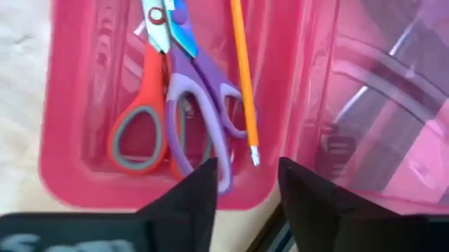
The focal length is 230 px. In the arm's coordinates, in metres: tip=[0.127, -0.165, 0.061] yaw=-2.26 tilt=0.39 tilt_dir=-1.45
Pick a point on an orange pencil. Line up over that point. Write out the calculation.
Orange pencil: pixel (244, 77)
Where the gripper would land: (220, 146)
Gap right in the picture ~ 0.021 m
Gap up in the picture ~ 0.051 m
Picture right, in the arm's axes = (cos(yaw), sin(yaw)) = (cos(-2.26), sin(-2.26)) = (-0.636, -0.772)
Picture up, in the arm's axes = (-sin(yaw), cos(yaw)) = (0.772, -0.636)
Move = gap right * picture right + gap up * picture up = 0.021 * (-0.636, -0.772) + 0.051 * (0.772, -0.636) = (0.026, -0.049) m
New position = tip + move = (0.127, -0.165) + (0.026, -0.049) = (0.153, -0.214) m
Length of the move = sqrt(0.026**2 + (-0.049)**2) = 0.055 m
Lined up before moving (within 0.02 m)? 0.055 >= 0.02, so no
